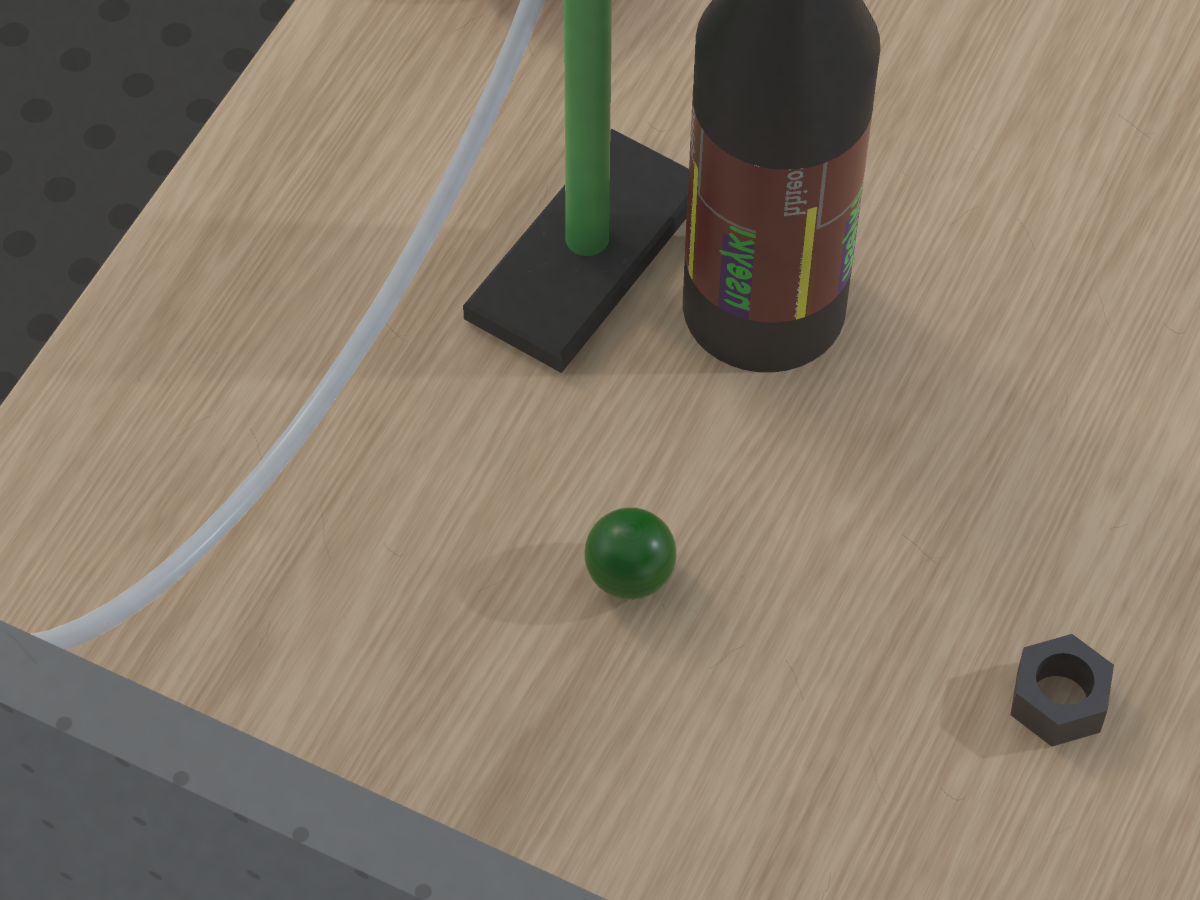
### the depth at the surface at x=1038, y=665? In feet, please.
approx. 4.1 ft

### Give me the depth of the ball located at x=630, y=553. In feet, please.
approx. 4.1 ft

### How far off is the surface at x=687, y=48 from whoever took this picture? In feet, please.
approx. 4.8 ft

### What's the range from the camera to the nut located at x=1073, y=667? In feet, please.
approx. 4.1 ft

### distance from camera to the surface at x=790, y=460? In feet, please.
approx. 4.3 ft

### Checking: how far is the surface at x=499, y=353 from my camera right now? In feet, please.
approx. 4.4 ft

### How far from the camera would you say the surface at x=547, y=359 is? In feet, please.
approx. 4.4 ft

### Give me the range from the camera to the surface at x=541, y=51. In feet, please.
approx. 4.7 ft

